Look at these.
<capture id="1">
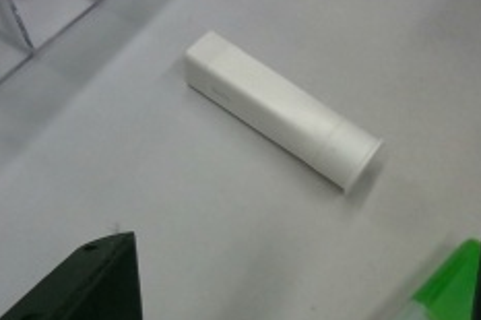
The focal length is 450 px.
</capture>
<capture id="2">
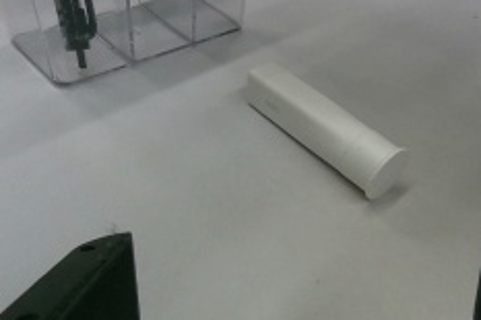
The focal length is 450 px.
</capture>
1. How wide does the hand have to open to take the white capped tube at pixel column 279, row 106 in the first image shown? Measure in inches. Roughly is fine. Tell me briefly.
Maybe 1 in.
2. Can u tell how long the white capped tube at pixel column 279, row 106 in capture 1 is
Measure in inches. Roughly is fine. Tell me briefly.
I'd guess 3 in.
